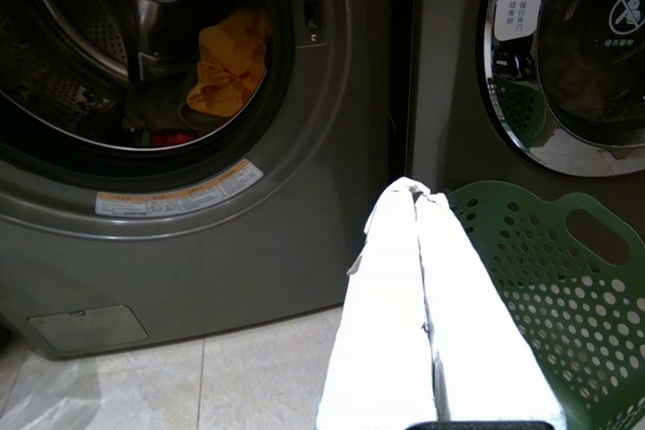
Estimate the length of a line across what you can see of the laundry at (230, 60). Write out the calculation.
True size ≈ 18.2 cm
Endpoints: (219, 116), (241, 10)
Apparent size = √((241 − 219)² + (116 − 10)²) = 108 px
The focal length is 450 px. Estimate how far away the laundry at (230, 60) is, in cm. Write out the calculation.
Depth = focal length × true size ÷ apparent size = 450 × 18.2 ÷ 108 = 75.8 cm
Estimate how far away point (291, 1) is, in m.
0.519
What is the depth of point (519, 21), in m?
0.524
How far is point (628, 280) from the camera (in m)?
0.584
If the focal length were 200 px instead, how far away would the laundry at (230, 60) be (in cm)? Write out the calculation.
Depth = focal length × true size ÷ apparent size = 200 × 18.2 ÷ 108 = 33.7 cm
